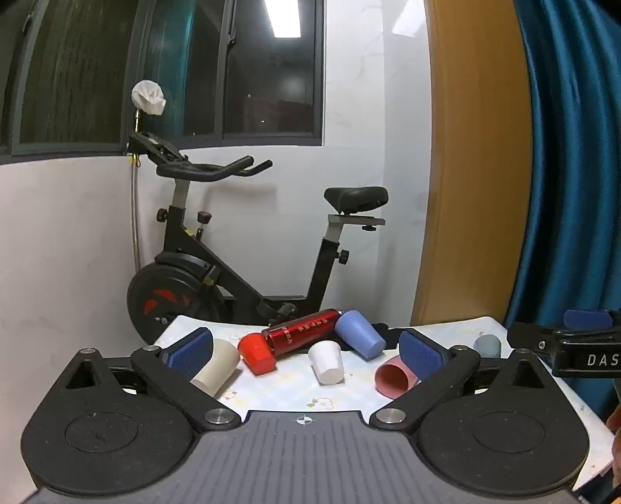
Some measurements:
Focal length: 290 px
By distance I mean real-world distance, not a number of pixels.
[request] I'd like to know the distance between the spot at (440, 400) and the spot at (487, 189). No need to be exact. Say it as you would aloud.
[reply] seven hundred twenty-two millimetres
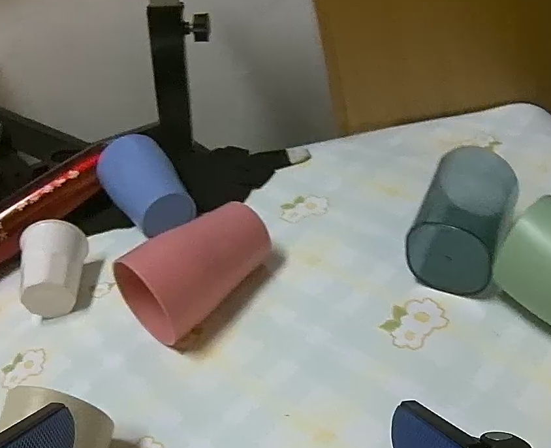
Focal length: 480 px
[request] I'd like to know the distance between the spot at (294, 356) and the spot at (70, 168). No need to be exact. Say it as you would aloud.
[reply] three hundred eight millimetres
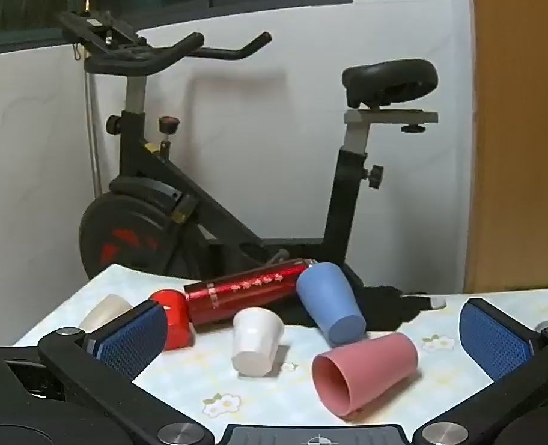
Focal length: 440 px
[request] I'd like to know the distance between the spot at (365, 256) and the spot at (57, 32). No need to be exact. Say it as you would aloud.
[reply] one thousand two hundred fifty-six millimetres
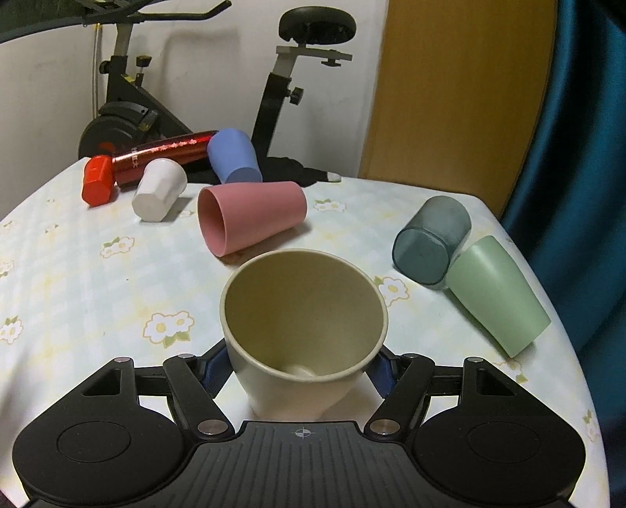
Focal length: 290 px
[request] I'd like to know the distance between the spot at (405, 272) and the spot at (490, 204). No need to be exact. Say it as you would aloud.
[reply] three hundred fifty millimetres
